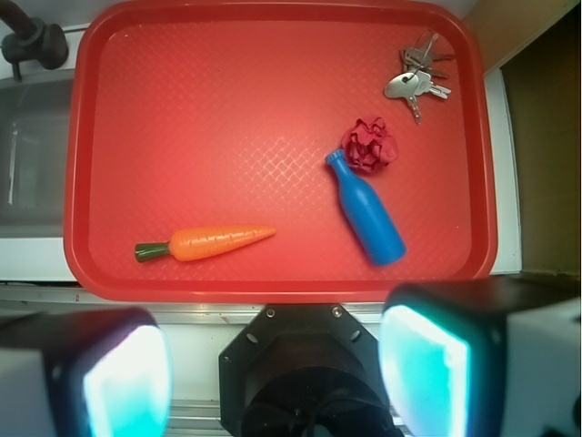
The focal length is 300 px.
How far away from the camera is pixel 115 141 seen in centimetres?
28.9

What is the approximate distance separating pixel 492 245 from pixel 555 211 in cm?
6.5

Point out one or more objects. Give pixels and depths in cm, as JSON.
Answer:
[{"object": "blue bottle", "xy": [369, 210], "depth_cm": 26.5}]

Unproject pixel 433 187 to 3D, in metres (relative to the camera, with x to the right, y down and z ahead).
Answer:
(0.158, -0.036, 0.297)

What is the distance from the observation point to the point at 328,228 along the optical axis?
29.1 centimetres

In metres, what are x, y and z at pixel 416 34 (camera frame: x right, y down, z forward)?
(0.151, -0.203, 0.307)

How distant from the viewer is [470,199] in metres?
0.30

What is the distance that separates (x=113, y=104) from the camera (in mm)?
291

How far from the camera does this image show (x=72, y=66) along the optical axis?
293 millimetres

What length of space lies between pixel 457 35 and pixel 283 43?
186 millimetres

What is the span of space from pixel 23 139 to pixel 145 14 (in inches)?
7.13

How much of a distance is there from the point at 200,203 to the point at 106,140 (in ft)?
0.37

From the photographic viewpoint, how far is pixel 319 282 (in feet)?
0.94

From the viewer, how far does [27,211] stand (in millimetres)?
284

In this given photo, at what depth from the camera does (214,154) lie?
291 mm
